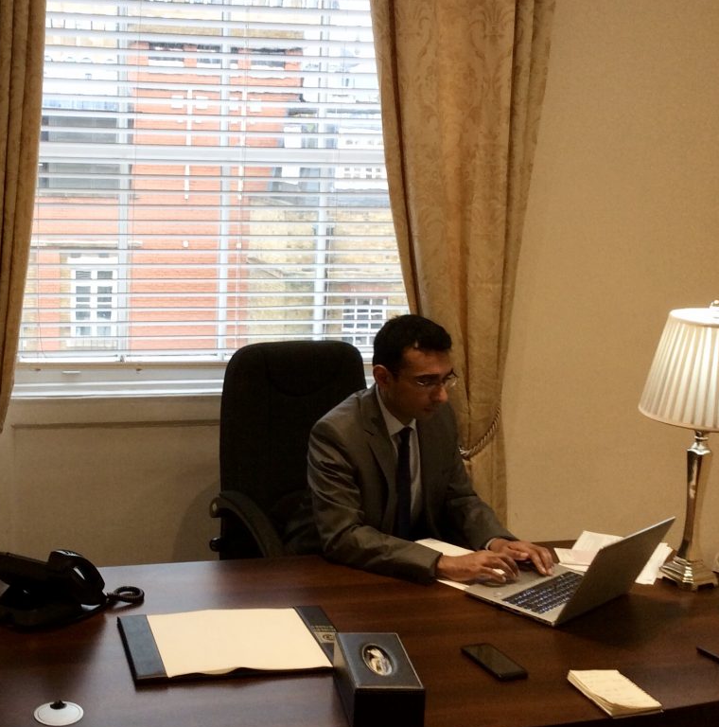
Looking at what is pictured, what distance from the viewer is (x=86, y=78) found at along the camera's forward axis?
3.15 meters

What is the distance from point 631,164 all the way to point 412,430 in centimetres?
134

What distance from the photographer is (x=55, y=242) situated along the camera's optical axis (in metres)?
3.23

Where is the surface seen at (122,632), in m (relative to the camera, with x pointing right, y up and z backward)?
(-0.43, -0.49, -2.00)

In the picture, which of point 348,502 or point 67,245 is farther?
point 67,245

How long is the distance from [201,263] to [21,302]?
0.57 metres

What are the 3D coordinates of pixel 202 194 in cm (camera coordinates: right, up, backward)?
(-48, 51, -329)

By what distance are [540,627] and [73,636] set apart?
2.97 ft

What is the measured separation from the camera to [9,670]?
1856mm

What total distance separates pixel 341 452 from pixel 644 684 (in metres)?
0.93

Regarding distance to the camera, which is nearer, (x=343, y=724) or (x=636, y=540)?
(x=343, y=724)

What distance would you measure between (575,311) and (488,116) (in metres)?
0.74

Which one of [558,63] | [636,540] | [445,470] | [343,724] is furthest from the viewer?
[558,63]

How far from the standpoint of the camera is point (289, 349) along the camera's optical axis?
119 inches

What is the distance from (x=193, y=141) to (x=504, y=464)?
140cm

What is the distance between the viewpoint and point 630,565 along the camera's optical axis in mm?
2266

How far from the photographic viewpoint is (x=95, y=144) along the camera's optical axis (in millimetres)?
3192

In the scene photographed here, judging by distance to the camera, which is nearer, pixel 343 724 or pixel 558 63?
pixel 343 724

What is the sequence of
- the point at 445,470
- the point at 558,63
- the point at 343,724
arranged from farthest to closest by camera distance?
1. the point at 558,63
2. the point at 445,470
3. the point at 343,724

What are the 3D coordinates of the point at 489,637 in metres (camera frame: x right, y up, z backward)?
(0.25, -0.53, -2.10)

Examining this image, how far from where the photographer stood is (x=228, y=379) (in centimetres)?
296

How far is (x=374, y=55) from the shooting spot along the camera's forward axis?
3255 millimetres

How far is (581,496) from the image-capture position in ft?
12.1
